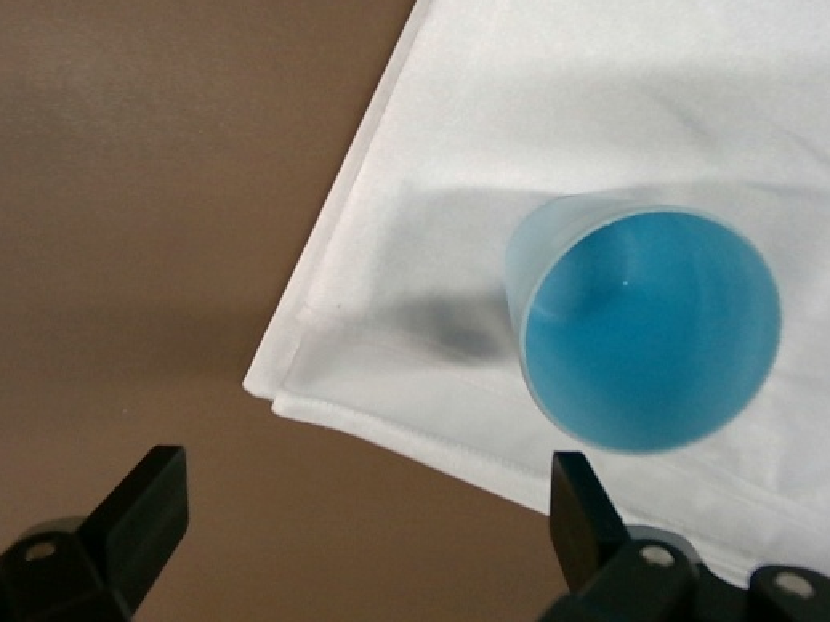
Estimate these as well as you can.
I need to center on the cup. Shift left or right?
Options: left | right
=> right
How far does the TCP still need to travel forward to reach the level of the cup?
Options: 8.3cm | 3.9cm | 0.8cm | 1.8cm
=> 8.3cm
